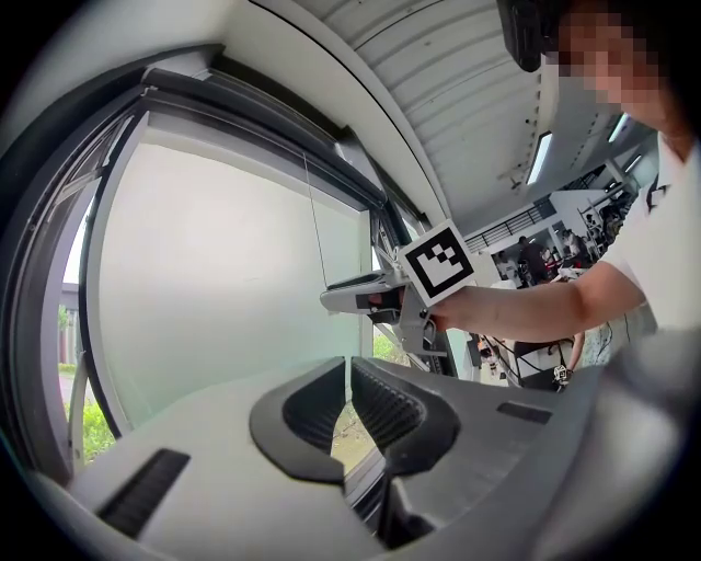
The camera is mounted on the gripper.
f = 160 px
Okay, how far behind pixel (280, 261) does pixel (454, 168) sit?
About 129 cm.
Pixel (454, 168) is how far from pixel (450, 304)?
About 249 cm.
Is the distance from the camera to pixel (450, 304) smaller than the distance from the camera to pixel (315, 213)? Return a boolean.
True
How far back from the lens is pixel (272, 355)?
About 39 cm.
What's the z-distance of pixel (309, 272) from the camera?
About 49 cm.
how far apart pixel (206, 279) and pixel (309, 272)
About 28 cm.
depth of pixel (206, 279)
About 28 cm.
